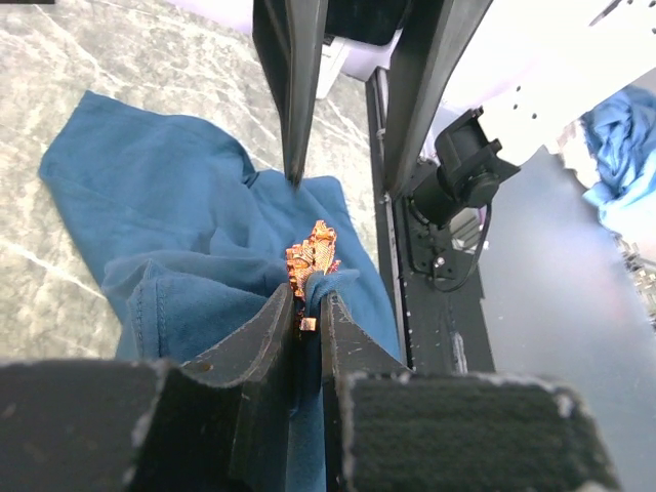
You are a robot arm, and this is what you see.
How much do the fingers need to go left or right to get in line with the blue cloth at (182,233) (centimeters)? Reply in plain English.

The left-right offset of the blue cloth at (182,233) with respect to the end effector is 13.2 centimeters to the left.

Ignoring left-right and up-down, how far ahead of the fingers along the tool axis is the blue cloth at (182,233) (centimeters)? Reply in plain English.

Projected onto the approach axis, the distance from the fingertips to the blue cloth at (182,233) comes to 16.9 centimeters.

